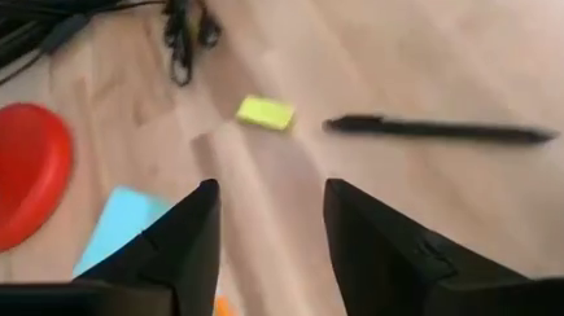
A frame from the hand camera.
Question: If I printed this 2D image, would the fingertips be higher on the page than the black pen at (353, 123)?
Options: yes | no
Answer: no

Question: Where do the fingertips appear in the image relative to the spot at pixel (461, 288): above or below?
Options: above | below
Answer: above

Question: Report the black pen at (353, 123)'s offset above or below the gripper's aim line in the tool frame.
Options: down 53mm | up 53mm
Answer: down 53mm

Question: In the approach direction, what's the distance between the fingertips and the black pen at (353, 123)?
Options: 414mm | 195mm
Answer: 195mm

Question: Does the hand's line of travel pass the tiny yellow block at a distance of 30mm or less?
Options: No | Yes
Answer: No

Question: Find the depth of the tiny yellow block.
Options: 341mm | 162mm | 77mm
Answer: 341mm

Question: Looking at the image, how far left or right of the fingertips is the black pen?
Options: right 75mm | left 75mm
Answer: right 75mm

